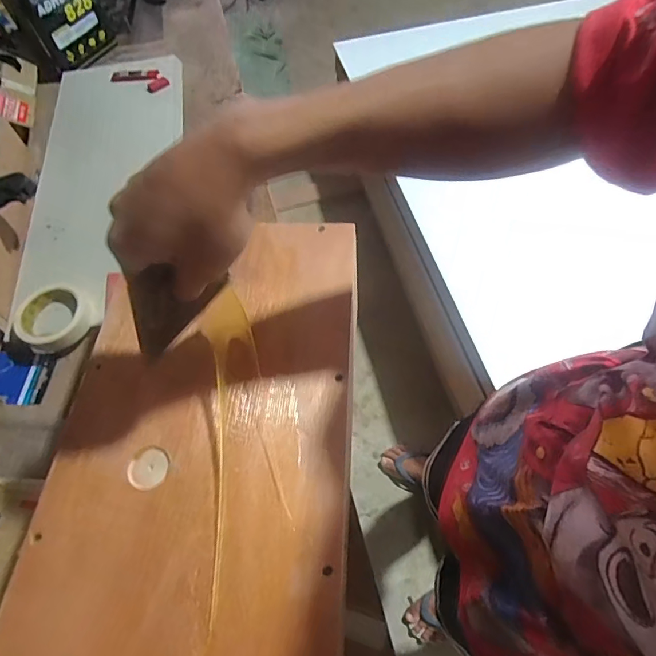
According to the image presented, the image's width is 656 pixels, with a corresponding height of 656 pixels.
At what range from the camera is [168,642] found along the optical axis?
0.313 meters

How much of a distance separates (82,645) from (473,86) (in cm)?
45.0

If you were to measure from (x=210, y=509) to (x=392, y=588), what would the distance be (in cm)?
103.1

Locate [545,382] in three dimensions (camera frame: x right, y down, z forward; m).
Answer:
(0.223, 0.056, 0.461)

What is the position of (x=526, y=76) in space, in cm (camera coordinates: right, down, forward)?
(11.4, -14.4, 25.7)

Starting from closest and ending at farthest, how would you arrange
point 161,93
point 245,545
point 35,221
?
point 245,545 → point 35,221 → point 161,93

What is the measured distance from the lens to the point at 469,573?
489 millimetres

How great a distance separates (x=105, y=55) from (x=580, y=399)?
122.6 centimetres

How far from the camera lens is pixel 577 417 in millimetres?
384

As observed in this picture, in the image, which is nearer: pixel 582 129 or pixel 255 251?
pixel 582 129

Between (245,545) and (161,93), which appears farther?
(161,93)

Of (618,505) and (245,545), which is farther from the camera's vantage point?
(245,545)

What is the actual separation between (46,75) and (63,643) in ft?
3.722

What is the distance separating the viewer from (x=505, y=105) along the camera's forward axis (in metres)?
0.258

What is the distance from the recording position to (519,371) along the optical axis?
1173mm

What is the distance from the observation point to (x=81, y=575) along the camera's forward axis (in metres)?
0.342

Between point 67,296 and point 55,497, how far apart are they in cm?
38.2

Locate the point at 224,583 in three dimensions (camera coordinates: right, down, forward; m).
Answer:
(-0.077, 0.189, 0.330)

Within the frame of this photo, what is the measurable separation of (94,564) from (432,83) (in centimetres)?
41.2

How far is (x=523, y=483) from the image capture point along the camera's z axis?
1.294 ft

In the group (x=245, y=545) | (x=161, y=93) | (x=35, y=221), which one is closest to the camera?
(x=245, y=545)

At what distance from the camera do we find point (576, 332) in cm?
107.9

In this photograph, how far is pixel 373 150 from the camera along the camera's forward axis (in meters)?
0.266
